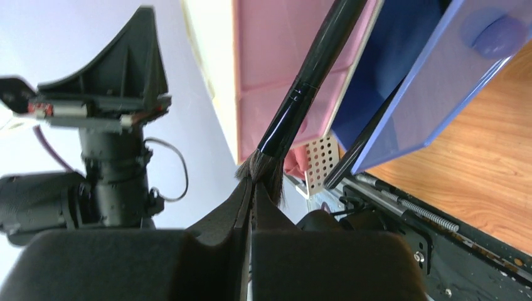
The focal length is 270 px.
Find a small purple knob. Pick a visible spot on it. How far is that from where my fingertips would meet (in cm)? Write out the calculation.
Where the fingertips would meet: pixel (252, 184), depth ≈ 14.9 cm
Small purple knob: pixel (501, 40), depth ≈ 12.7 cm
Ahead = object depth - fingertip depth = 12.7 - 14.9 = -2.2 cm
Right of the fingertips ≈ 11.9 cm
Down from the fingertips ≈ -7.1 cm
Distance = √(ahead² + right² + down²) = √((-2.2)² + 11.9² + (-7.1)²) = 14.0 cm
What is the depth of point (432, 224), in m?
0.371
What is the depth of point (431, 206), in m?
0.366
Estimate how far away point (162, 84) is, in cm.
26.5
